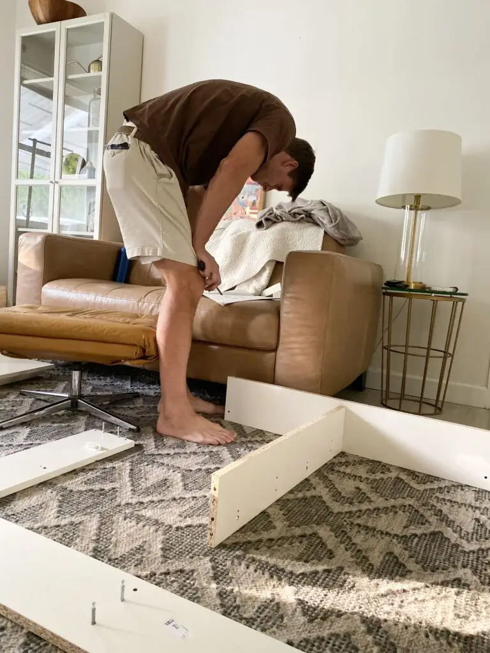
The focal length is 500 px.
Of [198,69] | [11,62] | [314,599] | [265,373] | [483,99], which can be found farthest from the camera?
[11,62]

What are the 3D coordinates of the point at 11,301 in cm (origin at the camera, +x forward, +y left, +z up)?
(318, 149, 16)

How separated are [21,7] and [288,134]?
3.20 m

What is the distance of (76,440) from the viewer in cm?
129

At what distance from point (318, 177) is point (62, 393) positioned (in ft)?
5.22

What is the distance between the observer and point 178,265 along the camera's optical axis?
54.7 inches

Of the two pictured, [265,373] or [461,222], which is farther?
[461,222]

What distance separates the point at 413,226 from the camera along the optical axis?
205 centimetres

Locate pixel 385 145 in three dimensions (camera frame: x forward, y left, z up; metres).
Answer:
(2.29, -0.64, 0.83)

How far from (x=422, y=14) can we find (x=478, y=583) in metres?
2.33

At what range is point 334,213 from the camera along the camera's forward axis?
7.06 feet

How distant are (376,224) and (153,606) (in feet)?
6.65

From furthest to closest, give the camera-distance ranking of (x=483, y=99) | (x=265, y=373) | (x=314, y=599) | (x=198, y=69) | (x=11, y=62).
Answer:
(x=11, y=62), (x=198, y=69), (x=483, y=99), (x=265, y=373), (x=314, y=599)

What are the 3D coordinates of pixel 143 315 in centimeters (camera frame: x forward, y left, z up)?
(173, 35, 4)

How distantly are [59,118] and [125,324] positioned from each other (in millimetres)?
2236

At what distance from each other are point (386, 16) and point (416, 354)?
1565 mm

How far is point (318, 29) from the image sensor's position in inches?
97.6

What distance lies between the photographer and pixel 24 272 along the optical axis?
7.34 ft

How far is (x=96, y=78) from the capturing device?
294 cm

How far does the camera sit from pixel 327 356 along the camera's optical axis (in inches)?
62.1

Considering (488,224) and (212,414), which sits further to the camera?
(488,224)

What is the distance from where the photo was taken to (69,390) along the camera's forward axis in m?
1.80

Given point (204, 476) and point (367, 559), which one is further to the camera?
point (204, 476)
